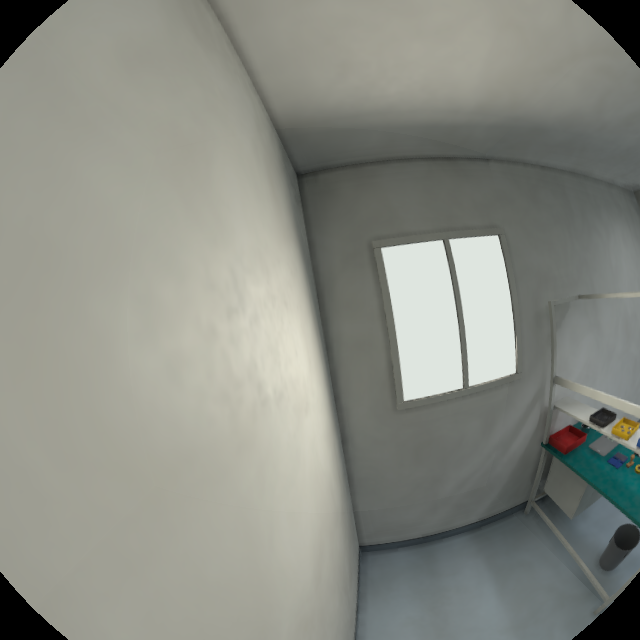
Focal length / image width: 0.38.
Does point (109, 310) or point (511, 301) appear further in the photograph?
point (511, 301)

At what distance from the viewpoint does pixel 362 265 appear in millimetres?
1232

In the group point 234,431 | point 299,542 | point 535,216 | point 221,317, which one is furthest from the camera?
point 535,216

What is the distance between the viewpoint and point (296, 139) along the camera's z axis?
36.52 inches

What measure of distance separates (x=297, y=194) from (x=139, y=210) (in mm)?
1155

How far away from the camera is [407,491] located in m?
1.238

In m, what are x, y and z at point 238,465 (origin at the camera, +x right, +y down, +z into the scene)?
(-0.104, 0.186, 0.264)

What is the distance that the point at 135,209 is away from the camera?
0.161m

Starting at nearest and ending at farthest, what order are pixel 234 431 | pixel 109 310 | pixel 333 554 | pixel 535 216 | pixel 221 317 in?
pixel 109 310
pixel 234 431
pixel 221 317
pixel 333 554
pixel 535 216

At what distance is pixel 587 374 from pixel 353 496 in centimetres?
196.5

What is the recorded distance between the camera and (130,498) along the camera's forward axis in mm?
105

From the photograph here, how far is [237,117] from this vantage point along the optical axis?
1.360ft

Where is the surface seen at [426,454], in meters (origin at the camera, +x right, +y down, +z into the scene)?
(0.636, 0.803, 1.217)

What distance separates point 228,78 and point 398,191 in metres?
1.069

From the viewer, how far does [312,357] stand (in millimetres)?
878

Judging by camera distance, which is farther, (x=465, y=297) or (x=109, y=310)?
(x=465, y=297)

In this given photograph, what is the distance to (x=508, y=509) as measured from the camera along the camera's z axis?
1123 mm

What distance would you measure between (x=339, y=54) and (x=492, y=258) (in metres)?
1.241

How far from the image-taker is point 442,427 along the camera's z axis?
1201 mm

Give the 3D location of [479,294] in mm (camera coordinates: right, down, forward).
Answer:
(872, -139, 1142)

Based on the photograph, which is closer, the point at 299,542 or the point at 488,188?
the point at 299,542

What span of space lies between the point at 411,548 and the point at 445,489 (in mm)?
644

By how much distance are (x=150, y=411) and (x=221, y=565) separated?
19.4 cm
